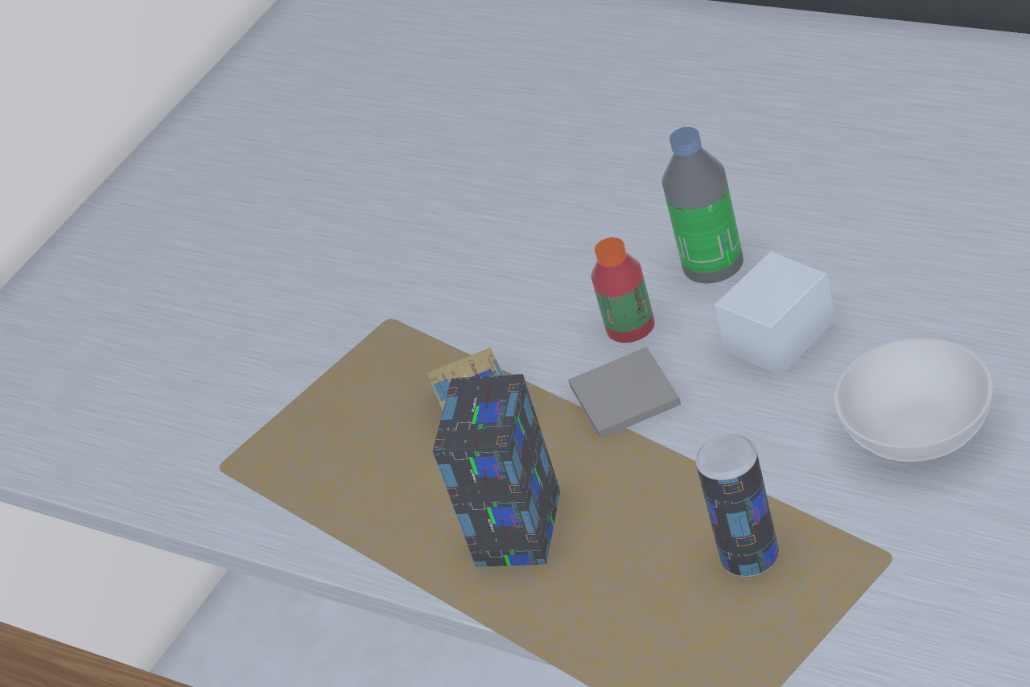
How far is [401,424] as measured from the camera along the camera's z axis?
2.091m

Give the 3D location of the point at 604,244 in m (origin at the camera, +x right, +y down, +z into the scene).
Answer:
(0.089, -0.098, 2.056)

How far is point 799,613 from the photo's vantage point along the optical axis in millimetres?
1791

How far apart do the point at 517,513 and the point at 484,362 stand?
0.267m

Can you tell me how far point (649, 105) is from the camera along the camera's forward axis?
2395 millimetres

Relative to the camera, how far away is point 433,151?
242.9 cm

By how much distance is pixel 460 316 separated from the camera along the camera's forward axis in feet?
7.201

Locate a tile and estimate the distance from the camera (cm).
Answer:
[624, 392], 203.4 cm

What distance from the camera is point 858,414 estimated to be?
1.926 m

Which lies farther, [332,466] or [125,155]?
[125,155]

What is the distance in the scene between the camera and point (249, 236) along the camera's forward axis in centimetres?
239.0

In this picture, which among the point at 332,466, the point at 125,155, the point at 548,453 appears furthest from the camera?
the point at 125,155

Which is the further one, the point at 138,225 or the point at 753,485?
the point at 138,225

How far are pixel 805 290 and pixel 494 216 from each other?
17.46 inches

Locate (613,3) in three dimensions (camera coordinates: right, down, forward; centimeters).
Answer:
(12.3, -42.3, 257.2)

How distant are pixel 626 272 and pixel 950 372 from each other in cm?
33.5

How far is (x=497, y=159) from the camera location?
7.832 ft

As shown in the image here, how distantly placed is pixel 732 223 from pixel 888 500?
380 millimetres
